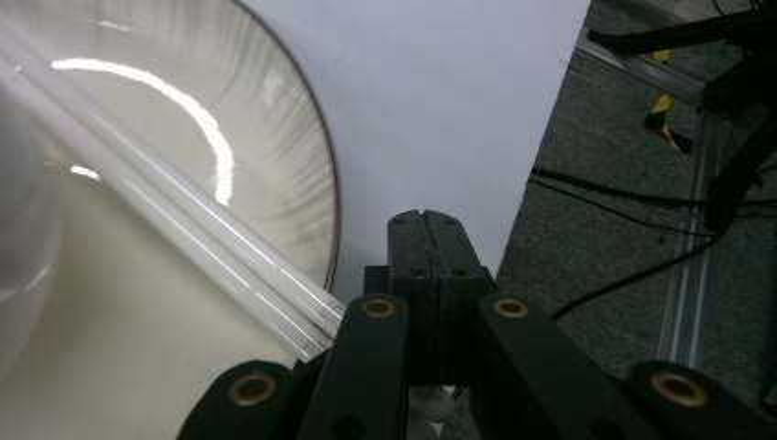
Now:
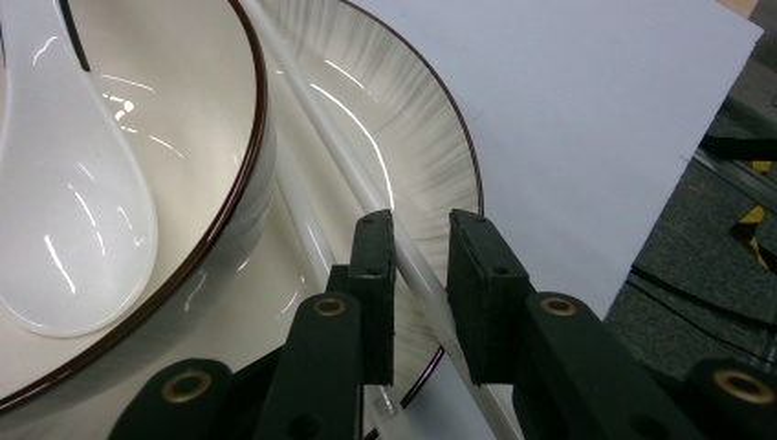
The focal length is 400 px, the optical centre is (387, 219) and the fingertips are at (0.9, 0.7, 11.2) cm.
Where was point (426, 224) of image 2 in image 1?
[277, 199]
